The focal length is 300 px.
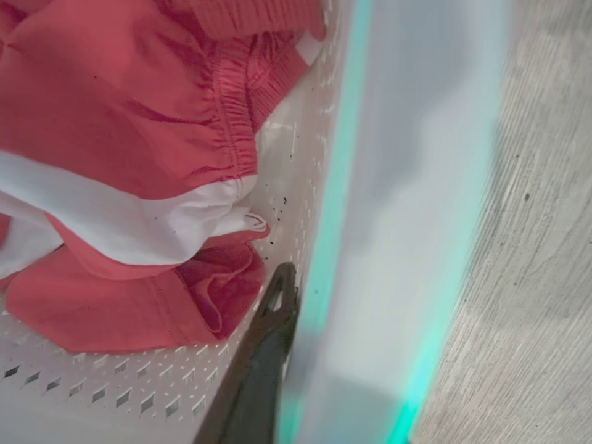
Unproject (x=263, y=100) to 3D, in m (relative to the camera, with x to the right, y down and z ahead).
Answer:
(-0.018, -0.068, 0.168)

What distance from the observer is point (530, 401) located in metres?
0.216

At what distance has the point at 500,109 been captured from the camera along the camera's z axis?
0.518ft

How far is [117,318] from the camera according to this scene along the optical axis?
182mm

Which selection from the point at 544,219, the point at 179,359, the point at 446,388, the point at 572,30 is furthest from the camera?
the point at 446,388

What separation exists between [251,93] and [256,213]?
3.04 inches

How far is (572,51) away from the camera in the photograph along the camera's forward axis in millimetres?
142

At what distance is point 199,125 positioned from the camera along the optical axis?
16.4 cm

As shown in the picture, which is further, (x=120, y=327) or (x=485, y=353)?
(x=485, y=353)

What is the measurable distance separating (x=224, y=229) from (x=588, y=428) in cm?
30.2

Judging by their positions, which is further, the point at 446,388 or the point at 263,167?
the point at 446,388

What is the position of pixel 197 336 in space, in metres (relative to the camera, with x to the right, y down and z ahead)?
(-0.060, 0.069, 0.185)

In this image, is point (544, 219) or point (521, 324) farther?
point (521, 324)

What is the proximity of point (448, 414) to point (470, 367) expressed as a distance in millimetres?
49

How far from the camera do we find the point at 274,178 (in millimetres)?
207

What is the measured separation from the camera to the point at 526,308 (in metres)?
0.193

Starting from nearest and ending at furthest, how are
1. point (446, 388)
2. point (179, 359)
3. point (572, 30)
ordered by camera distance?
point (572, 30), point (179, 359), point (446, 388)

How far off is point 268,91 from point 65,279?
16.1 centimetres

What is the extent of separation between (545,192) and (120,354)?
271 millimetres

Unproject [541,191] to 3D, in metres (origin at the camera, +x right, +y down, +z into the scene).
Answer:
(0.139, -0.017, 0.167)

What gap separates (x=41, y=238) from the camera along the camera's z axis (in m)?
0.178

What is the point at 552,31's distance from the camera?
0.463 ft

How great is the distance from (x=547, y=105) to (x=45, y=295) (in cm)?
30.3
